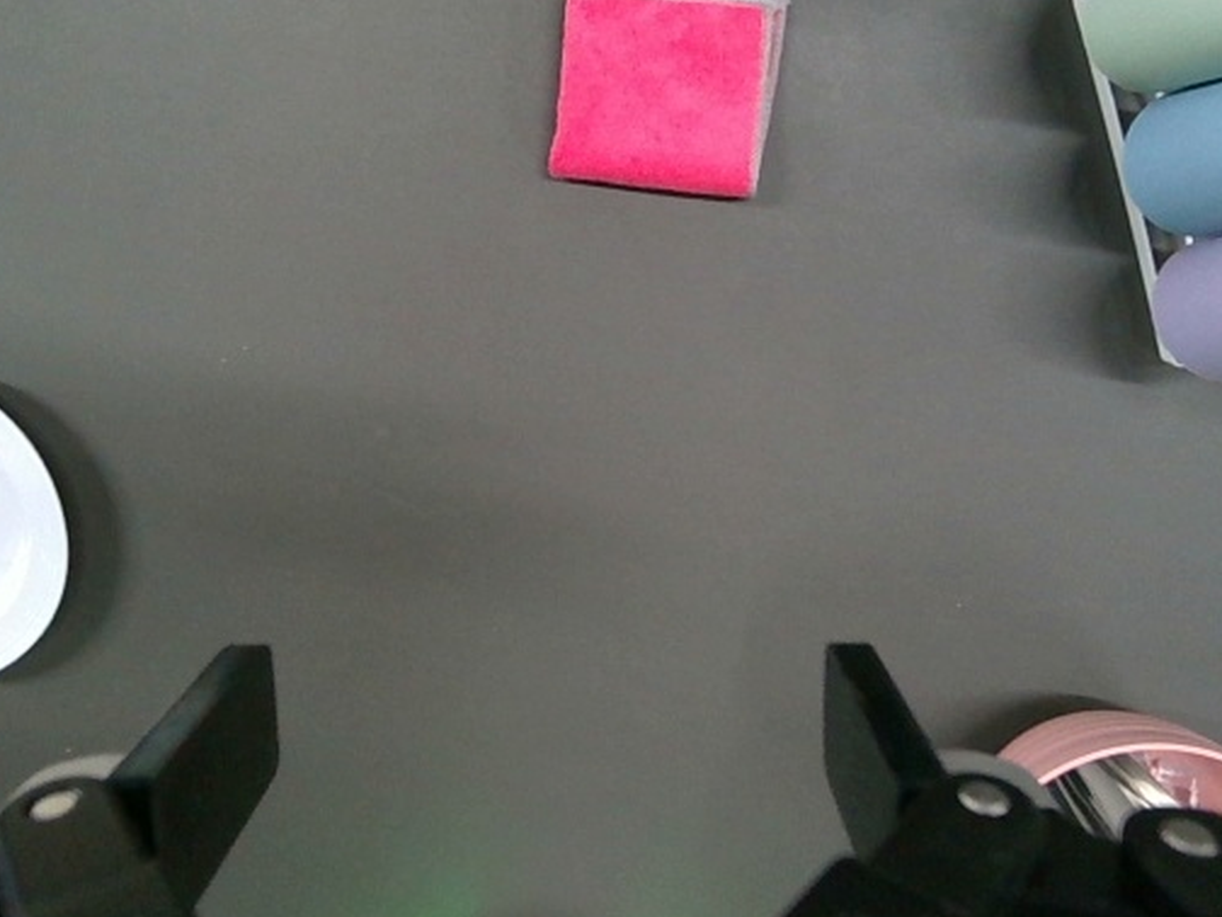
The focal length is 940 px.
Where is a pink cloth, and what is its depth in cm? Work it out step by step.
Position in the image: (670, 57)
Edges: (563, 70), (771, 93)
Size in pixels = √((771 − 563)² + (93 − 70)²) = 209 px
Physical size ≈ 11.8 cm
Distance = focal length × physical size / size in pixels = 940 × 11.8 / 209 = 53.1 cm
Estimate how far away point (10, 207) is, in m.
0.598
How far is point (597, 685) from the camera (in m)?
0.616
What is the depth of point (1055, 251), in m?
0.545
